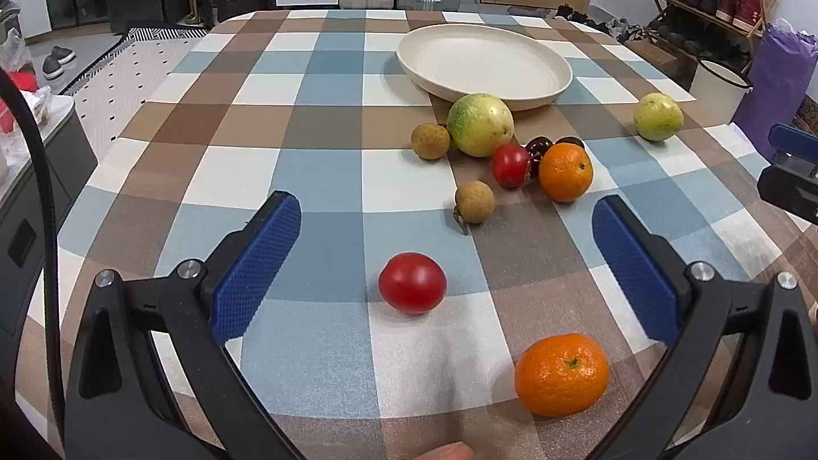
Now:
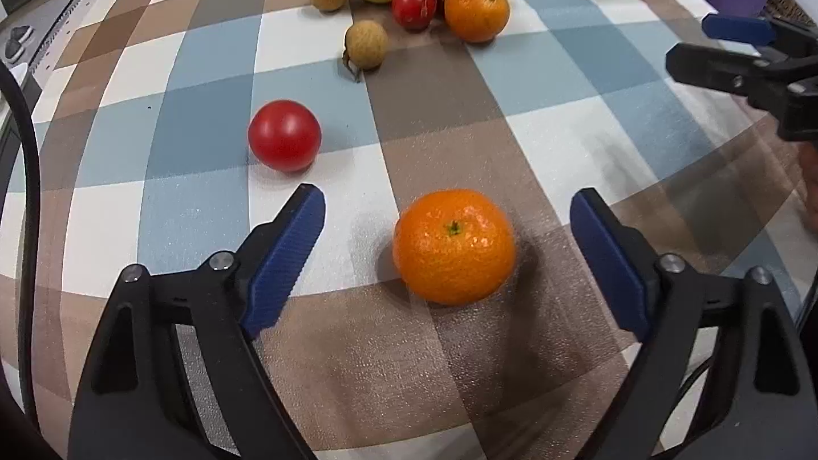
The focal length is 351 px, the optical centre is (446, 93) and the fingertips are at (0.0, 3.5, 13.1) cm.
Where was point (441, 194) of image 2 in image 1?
[560, 338]
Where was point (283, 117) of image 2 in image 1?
[414, 268]
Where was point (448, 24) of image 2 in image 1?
[540, 184]
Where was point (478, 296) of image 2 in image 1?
[582, 409]
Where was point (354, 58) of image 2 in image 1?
[465, 215]
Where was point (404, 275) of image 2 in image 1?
[523, 397]
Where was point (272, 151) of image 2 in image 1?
[403, 296]
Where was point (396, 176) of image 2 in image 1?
[505, 319]
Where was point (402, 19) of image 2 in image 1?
[502, 178]
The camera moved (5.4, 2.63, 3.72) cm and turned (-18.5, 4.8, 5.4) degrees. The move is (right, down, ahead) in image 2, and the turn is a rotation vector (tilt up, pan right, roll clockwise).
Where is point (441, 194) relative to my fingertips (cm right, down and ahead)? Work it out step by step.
Same point in image 1: (560, 338)
Lens distortion: too large to triangulate
Estimated depth ≈ 13.3 cm
Right of the camera ≈ -0.2 cm
Down from the camera ≈ 4.0 cm
Offset = (right, down, depth) − fingertips = (-0.2, 4.0, 13.3) − (0.0, 3.5, 13.1) = (-0.2, 0.5, 0.2) cm
Would the fingertips close on that exact spot? yes
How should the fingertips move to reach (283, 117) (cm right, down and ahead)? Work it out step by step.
Same point in image 1: (414, 268)
Lens distortion: too large to triangulate
Estimated depth ≈ 15.1 cm
Right of the camera ≈ -7.6 cm
Down from the camera ≈ 1.1 cm
Offset = (right, down, depth) − fingertips = (-7.6, 1.1, 15.1) − (0.0, 3.5, 13.1) = (-7.6, -2.4, 2.0) cm
Would the fingertips close on that exact spot? no
